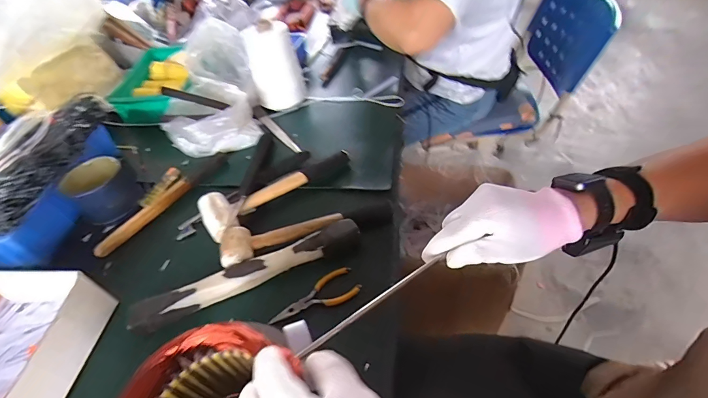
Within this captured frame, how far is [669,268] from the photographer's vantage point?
1313 mm

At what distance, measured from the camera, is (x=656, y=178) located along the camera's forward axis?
38.1 centimetres

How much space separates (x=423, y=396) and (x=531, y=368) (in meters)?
0.158

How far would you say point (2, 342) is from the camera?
471mm

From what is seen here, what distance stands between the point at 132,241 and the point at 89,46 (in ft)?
1.817

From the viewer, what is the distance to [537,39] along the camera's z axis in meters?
1.375

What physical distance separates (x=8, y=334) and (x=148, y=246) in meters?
0.193

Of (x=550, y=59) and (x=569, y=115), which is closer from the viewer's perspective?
(x=550, y=59)

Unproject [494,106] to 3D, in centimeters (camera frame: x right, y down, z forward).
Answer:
(45.9, -30.1, 119.7)

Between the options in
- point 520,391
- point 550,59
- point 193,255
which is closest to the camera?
point 520,391

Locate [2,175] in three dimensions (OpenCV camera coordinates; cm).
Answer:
(-53.8, -3.6, 56.2)

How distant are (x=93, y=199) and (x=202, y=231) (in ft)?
0.601

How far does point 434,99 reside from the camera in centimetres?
112.4

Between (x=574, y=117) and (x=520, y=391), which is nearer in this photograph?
(x=520, y=391)

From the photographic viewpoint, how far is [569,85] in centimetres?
138.6

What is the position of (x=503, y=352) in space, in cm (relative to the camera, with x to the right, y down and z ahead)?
(22.4, 22.9, 55.0)

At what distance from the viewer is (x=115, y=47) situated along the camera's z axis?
930 mm

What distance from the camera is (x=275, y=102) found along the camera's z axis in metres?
0.806

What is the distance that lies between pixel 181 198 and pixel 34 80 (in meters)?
0.453

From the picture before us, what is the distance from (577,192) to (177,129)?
2.186ft

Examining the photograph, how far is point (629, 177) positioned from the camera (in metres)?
0.374

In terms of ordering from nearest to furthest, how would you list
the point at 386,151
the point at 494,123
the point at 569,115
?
the point at 386,151, the point at 494,123, the point at 569,115

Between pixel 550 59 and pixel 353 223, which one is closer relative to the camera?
pixel 353 223
